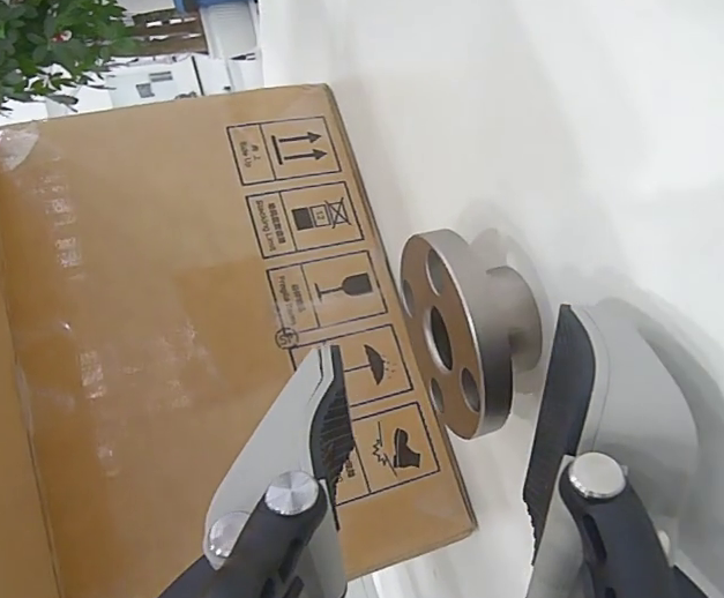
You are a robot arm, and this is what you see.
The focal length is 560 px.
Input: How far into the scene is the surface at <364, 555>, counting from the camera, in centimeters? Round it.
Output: 23 cm
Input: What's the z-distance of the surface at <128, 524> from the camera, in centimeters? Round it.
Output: 23 cm
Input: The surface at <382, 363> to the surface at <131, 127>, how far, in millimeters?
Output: 156 mm
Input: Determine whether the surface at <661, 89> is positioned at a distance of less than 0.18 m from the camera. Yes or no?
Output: yes
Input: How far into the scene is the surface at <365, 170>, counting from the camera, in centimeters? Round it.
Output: 28 cm
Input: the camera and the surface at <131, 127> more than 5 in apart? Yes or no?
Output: yes
